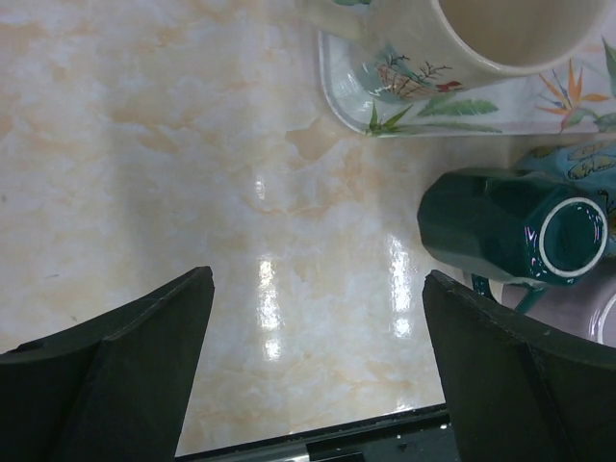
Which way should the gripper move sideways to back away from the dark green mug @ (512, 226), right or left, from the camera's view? left
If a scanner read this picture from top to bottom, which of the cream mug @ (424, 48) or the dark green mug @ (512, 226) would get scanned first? the cream mug
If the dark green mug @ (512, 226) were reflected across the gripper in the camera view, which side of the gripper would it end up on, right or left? left
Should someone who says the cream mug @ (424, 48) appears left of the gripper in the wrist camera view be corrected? yes
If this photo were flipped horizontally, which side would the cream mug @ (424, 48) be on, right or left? left
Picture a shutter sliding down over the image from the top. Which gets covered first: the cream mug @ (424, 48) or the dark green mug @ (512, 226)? the cream mug
